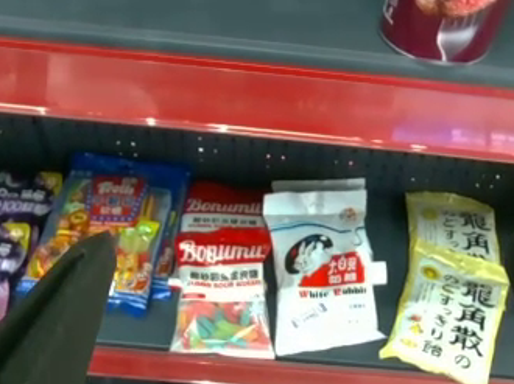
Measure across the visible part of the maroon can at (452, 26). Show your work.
True size ≈ 6.2 cm
Edge pixels: (380, 26), (499, 26)
Size in pixels = 499 - 380 = 119 px
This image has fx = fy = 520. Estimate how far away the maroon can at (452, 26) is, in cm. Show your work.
Distance from the camera = focal length * true size / size in pixels = 520 * 6.2 / 119 = 27.1 cm
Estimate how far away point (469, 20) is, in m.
0.262
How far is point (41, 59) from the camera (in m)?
0.277
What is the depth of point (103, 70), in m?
0.279
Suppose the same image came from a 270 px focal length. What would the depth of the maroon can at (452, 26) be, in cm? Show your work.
Distance from the camera = focal length * true size / size in pixels = 270 * 6.2 / 119 = 14.1 cm
